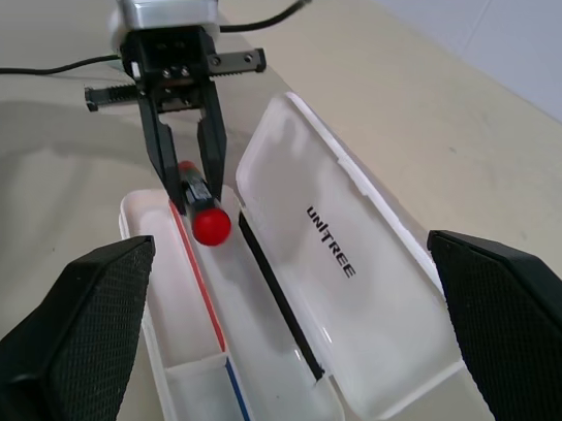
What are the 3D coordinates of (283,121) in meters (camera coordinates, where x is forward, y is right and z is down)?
(0.259, 0.001, -0.057)

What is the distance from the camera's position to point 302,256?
260mm

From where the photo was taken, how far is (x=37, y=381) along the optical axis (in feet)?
0.175

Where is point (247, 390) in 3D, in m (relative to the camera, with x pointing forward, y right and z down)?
(0.228, -0.019, 0.102)

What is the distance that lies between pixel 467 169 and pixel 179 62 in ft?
1.255

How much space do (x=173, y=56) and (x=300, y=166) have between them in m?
0.097

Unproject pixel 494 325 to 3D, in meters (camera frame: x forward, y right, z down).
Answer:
(0.077, 0.040, 0.022)

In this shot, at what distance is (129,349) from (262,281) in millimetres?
201

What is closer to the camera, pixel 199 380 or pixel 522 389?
pixel 522 389

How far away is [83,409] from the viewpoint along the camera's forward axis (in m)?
0.062

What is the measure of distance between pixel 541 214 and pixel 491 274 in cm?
43.8

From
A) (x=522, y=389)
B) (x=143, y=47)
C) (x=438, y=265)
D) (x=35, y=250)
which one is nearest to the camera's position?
(x=522, y=389)

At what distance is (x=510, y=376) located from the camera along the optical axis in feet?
0.235

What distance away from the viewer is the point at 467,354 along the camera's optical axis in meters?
0.085

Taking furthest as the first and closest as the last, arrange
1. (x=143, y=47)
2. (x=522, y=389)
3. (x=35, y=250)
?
(x=35, y=250)
(x=143, y=47)
(x=522, y=389)

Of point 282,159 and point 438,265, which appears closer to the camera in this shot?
point 438,265

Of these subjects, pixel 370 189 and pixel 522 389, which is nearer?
pixel 522 389

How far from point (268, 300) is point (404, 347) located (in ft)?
0.330

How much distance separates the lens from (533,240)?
1.336ft

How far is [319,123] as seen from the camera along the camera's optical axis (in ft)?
0.780

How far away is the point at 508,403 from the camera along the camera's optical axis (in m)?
0.072

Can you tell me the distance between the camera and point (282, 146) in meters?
0.265

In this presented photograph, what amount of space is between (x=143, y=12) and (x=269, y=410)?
212 millimetres
